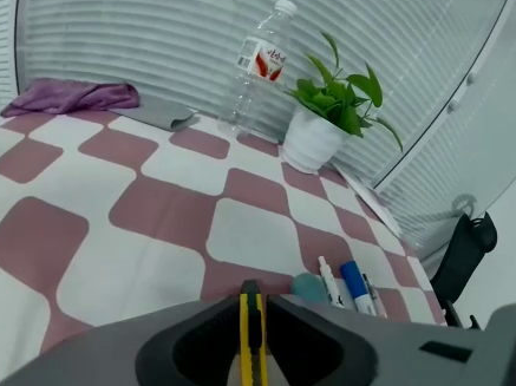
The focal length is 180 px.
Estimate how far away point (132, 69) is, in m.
0.27
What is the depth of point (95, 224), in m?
0.11
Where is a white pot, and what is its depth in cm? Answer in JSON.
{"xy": [312, 142], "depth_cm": 26.2}
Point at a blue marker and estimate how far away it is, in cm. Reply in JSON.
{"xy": [354, 286], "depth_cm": 15.8}
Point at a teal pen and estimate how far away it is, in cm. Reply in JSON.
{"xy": [309, 288], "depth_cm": 13.0}
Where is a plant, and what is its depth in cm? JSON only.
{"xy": [339, 102], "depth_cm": 21.2}
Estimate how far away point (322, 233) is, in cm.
21.3
